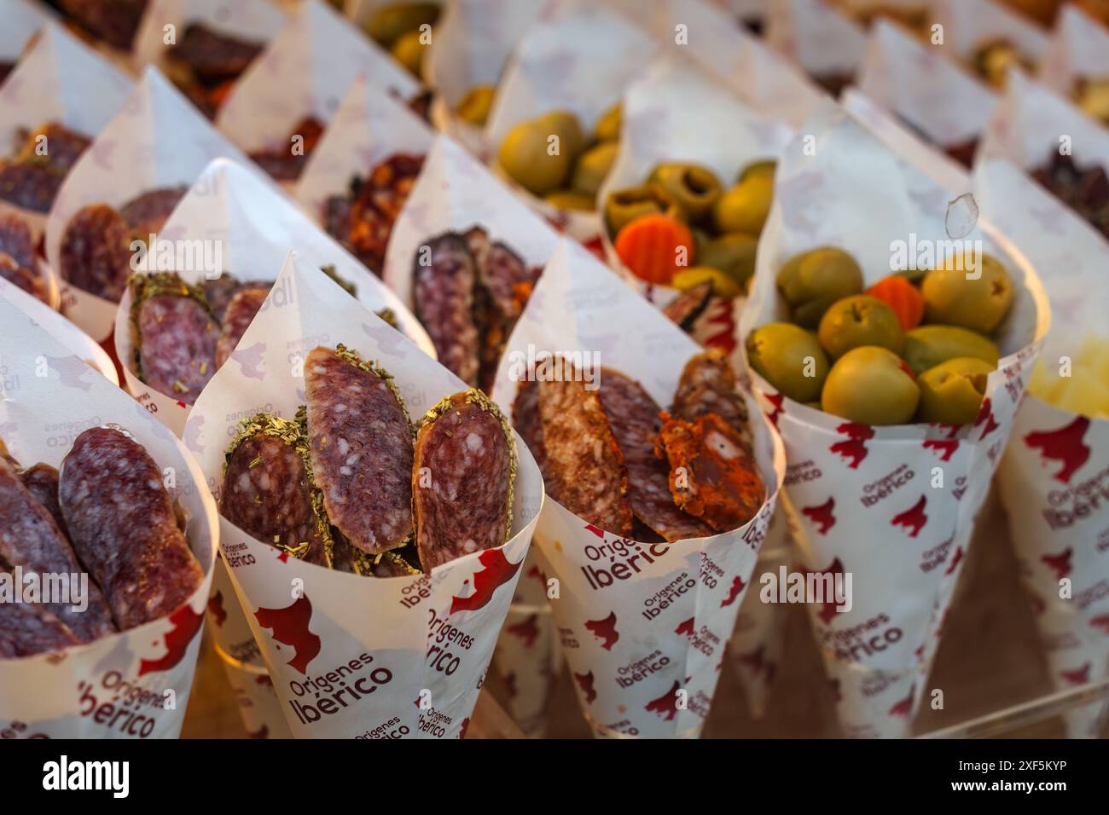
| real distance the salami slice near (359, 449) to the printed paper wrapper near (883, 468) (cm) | 15.2 |
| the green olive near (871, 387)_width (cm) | 2.3 |
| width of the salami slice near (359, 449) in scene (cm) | 2.6 |
